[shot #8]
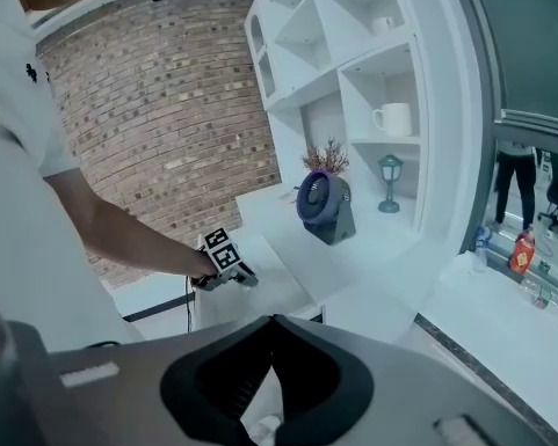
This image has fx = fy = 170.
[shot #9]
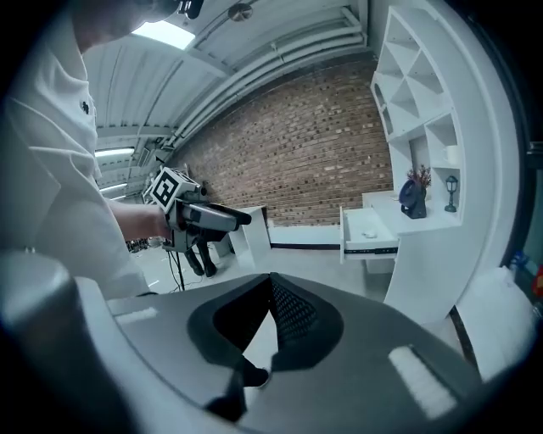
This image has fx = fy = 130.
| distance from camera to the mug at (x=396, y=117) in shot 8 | 0.405 m |
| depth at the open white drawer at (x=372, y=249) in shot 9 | 0.504 m |
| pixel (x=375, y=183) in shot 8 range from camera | 0.647 m |
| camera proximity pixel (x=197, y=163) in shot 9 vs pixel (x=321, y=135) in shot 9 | pixel (x=321, y=135) in shot 9 |
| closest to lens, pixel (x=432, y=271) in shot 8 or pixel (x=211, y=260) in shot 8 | pixel (x=211, y=260) in shot 8 |
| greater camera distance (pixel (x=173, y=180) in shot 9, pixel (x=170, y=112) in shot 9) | pixel (x=170, y=112) in shot 9 |
